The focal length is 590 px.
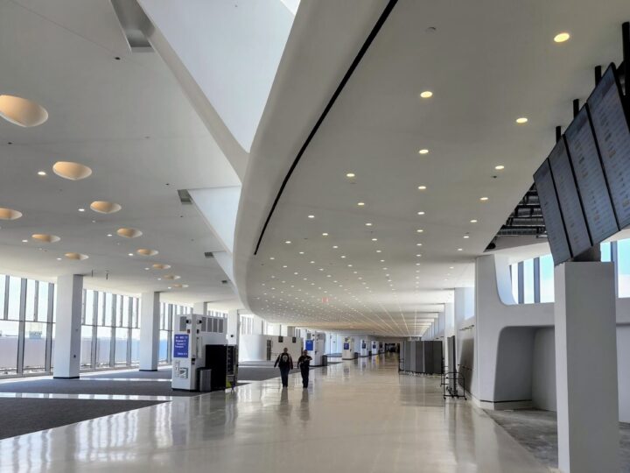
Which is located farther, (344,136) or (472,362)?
(472,362)

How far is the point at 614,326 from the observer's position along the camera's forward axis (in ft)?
27.5

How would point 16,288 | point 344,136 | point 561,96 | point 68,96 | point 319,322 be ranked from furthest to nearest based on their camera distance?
point 319,322 > point 16,288 > point 68,96 > point 344,136 > point 561,96

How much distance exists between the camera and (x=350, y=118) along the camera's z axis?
7500 millimetres

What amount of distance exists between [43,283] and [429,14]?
37063 millimetres

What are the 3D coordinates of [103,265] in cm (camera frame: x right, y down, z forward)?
(-1068, 148, 2958)

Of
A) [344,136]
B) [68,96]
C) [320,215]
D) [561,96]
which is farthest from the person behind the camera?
[320,215]

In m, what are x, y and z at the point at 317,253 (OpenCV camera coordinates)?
(0.07, 0.55, 18.91)

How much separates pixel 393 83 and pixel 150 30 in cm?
338

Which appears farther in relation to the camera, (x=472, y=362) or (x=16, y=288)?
(x=16, y=288)

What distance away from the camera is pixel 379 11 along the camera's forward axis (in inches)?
195

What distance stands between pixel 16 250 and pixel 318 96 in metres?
22.3

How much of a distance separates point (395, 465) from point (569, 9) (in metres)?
6.71

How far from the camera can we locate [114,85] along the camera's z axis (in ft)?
30.9

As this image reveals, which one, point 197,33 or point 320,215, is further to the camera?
point 320,215

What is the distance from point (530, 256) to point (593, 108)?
48.9ft

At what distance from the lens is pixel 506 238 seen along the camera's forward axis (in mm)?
18141

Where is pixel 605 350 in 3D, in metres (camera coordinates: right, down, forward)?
(4.14, 1.63, 8.34)

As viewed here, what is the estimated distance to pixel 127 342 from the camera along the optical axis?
155ft

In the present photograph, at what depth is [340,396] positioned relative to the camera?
2017cm

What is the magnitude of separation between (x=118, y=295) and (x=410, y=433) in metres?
39.0

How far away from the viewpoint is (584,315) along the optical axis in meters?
8.45

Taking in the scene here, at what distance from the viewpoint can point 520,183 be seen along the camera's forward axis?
10.3 m
